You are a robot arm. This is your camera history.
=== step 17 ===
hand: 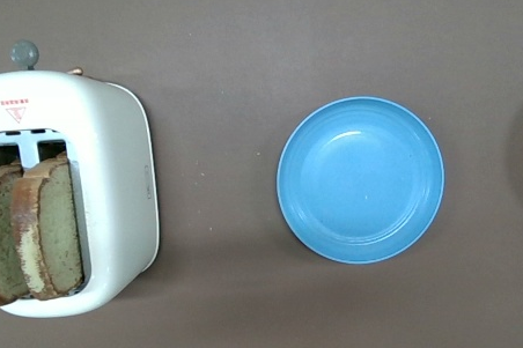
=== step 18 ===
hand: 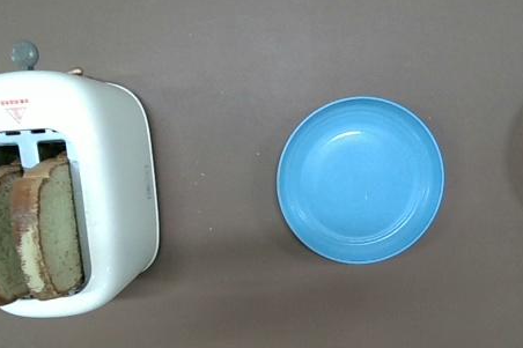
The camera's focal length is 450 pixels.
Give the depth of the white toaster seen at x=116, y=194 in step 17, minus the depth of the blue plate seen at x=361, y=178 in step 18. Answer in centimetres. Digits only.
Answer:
-13.5
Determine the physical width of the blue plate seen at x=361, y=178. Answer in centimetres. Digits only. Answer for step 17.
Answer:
20.0
